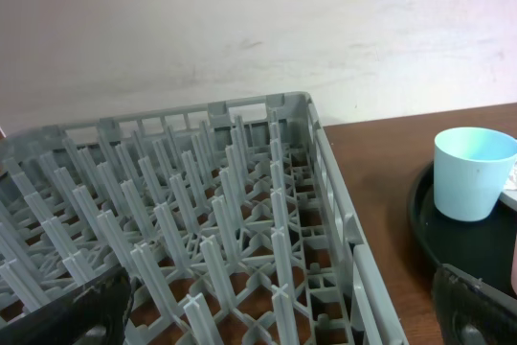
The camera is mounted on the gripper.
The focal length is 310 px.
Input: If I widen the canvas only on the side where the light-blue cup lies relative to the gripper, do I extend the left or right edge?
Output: Right.
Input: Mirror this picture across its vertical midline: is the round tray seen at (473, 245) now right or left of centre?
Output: Left.
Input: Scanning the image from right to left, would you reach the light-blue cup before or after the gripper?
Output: Before.
